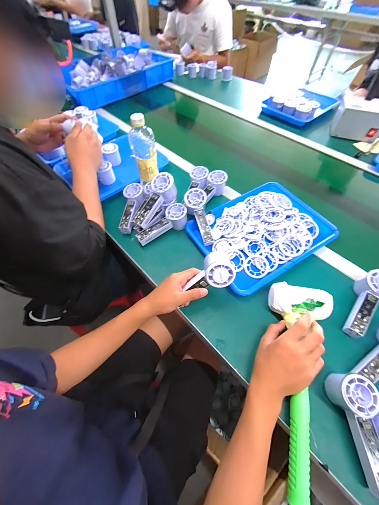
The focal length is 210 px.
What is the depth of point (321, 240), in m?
0.544
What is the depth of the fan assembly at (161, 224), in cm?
56.0
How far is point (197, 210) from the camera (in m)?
0.531
